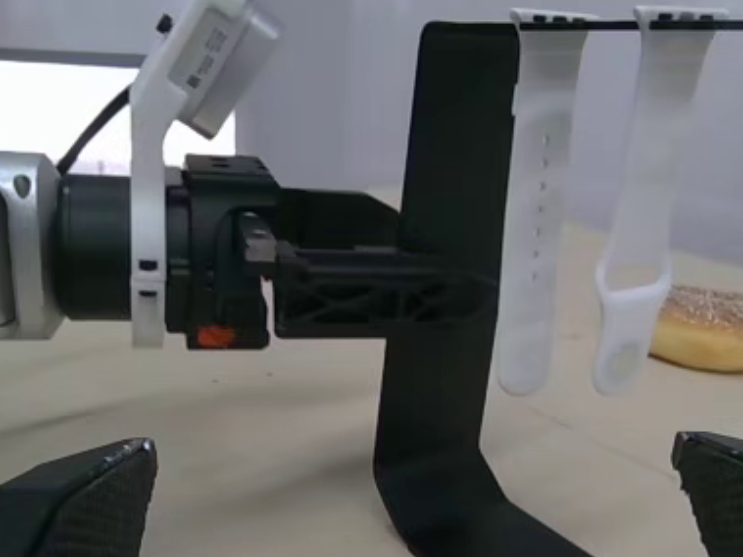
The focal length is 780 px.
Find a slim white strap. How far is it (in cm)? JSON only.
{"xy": [675, 46], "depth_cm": 18.4}
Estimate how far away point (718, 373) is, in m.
0.455
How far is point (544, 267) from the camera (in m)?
0.230
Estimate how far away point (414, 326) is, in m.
0.264
